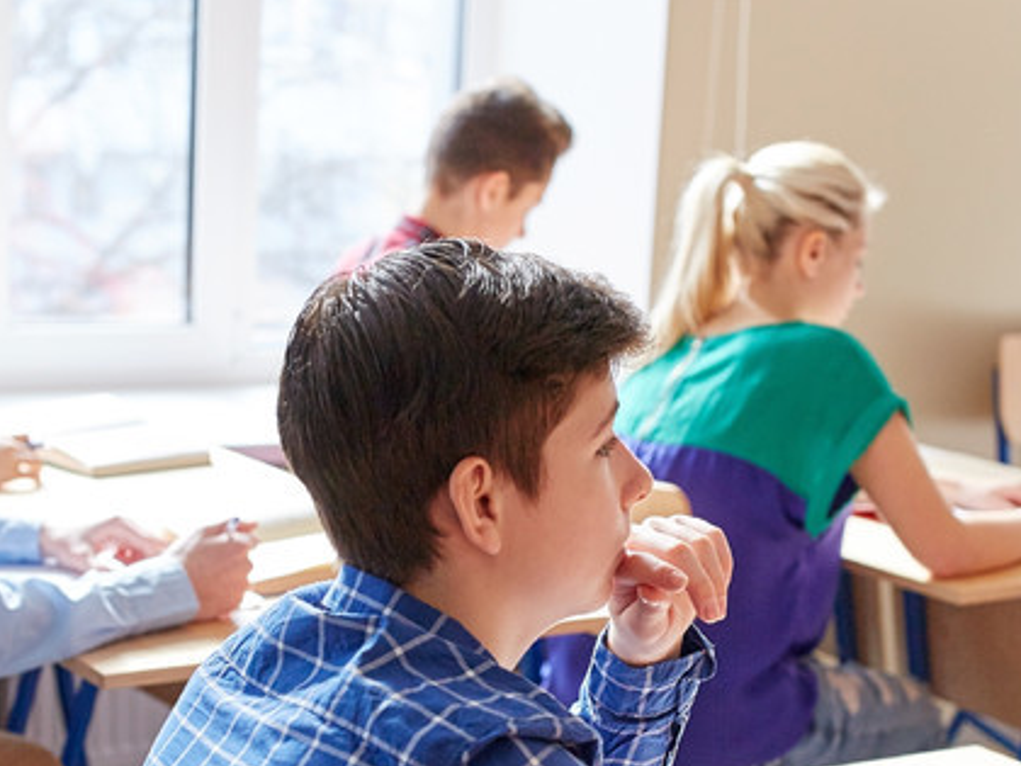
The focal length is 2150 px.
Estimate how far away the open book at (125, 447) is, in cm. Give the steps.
Opposite edges: (44, 461), (208, 442)
Real size ~ 23.7 cm
Apparent size = sqrt((208 - 44)**2 + (461 - 442)**2) = 165 px
Distance = focal length * real size / apparent size = 2150 * 23.7 / 165 = 308.8 cm
